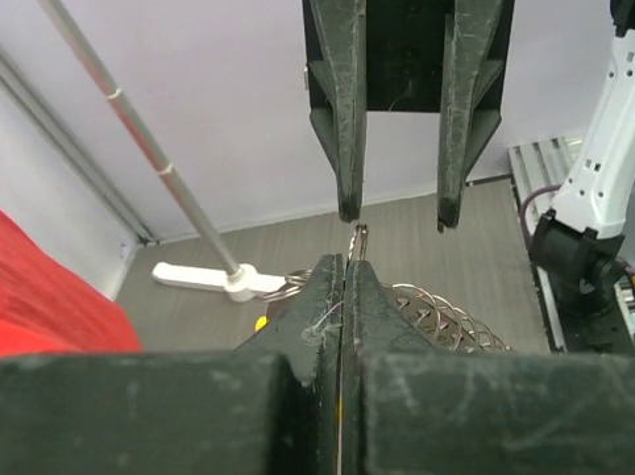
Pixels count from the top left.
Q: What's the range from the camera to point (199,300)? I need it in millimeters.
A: I'd say 863 millimeters.
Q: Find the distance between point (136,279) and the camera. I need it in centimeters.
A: It's about 96.2 centimeters away.
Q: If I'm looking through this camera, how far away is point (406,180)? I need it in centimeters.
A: I'd estimate 86.5 centimeters.
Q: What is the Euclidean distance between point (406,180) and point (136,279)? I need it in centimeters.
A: Around 51.8 centimeters.
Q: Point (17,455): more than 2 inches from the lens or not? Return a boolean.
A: False
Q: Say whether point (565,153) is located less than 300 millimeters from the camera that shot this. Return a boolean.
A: False
